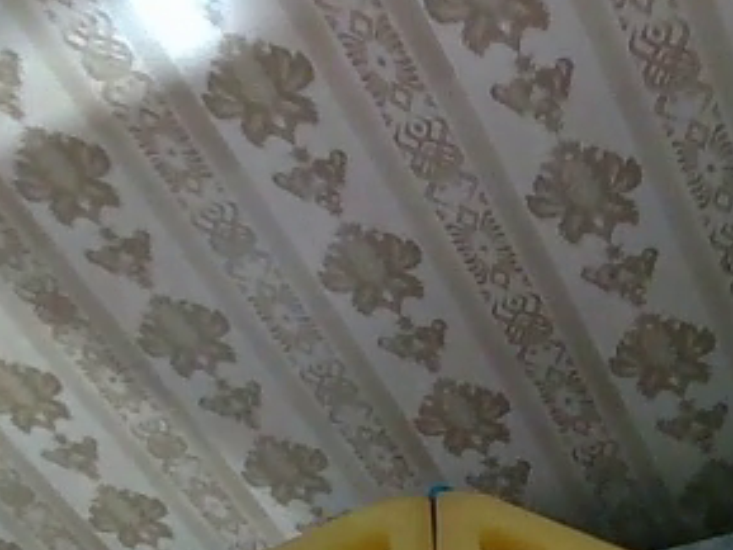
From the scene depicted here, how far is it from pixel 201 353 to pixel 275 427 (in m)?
0.08

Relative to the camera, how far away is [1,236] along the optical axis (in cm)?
64.0

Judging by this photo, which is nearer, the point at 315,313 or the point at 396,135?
the point at 396,135

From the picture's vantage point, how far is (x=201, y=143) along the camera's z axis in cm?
58.0

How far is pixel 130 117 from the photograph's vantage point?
57.5 cm

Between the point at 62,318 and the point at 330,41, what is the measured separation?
0.28 metres

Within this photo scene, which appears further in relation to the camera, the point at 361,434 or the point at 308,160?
the point at 361,434

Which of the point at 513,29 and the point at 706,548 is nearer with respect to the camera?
the point at 513,29

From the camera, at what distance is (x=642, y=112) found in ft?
1.75

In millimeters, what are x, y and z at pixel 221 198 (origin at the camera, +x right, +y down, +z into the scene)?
(-87, -47, 602)

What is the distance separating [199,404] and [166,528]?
138 millimetres

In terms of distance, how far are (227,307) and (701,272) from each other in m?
0.30

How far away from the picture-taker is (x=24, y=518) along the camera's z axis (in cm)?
80.4

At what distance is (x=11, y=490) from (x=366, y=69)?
45.8cm

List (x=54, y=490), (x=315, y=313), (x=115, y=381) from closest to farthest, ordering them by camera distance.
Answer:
(x=315, y=313)
(x=115, y=381)
(x=54, y=490)

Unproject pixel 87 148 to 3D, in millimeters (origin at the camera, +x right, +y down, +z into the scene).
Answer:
(-165, -76, 592)

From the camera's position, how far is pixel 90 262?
2.111ft

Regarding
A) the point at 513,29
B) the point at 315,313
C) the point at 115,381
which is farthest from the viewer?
the point at 115,381

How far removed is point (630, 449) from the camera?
0.68 metres

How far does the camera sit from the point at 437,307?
0.63 meters

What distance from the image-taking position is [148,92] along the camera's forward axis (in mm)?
564

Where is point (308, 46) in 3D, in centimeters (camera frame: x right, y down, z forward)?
(-3.2, -12.5, 53.3)

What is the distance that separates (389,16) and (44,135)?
8.73 inches
